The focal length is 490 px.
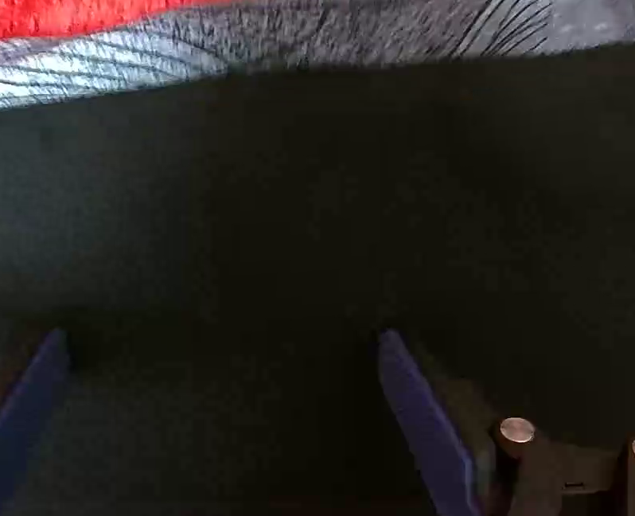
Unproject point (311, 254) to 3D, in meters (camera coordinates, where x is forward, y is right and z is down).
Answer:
(0.127, -0.002, -0.001)

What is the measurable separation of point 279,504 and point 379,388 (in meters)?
0.039

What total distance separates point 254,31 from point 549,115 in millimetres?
102

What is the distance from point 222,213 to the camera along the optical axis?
12.4cm

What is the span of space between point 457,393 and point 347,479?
0.043 m

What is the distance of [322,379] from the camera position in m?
0.122

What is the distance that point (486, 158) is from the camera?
0.468ft

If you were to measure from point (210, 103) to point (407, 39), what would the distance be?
65 mm

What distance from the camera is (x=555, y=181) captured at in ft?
0.482

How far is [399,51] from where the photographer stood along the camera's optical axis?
0.141 metres

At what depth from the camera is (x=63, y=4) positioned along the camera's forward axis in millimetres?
135

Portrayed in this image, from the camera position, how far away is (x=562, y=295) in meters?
0.142

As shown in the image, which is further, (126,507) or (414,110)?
(414,110)

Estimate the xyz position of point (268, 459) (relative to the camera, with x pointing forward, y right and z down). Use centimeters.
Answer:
(11.6, -1.0, 5.0)

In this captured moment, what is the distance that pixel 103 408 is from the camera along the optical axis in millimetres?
110

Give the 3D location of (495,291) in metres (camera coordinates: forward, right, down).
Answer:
(0.136, 0.052, 0.011)

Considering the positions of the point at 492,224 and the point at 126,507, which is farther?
the point at 492,224

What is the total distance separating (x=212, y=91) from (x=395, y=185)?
0.057 metres

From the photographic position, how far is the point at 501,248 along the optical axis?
139 mm

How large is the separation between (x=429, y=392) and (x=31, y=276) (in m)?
0.099
